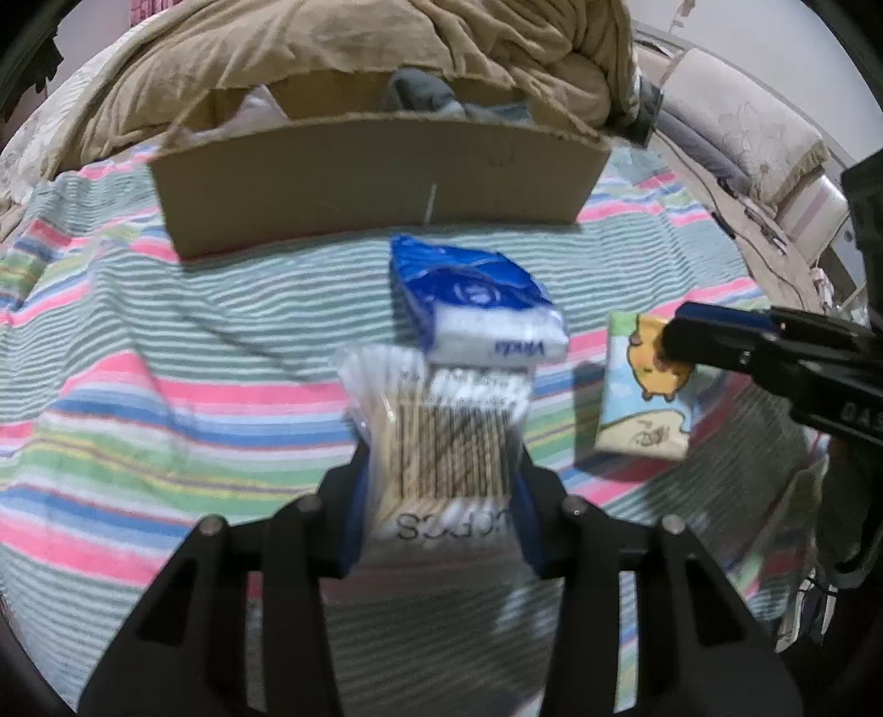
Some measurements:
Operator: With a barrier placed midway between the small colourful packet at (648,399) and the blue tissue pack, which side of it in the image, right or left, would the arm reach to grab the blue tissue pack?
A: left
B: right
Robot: A: left
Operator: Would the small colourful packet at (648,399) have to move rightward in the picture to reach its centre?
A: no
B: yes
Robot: A: no
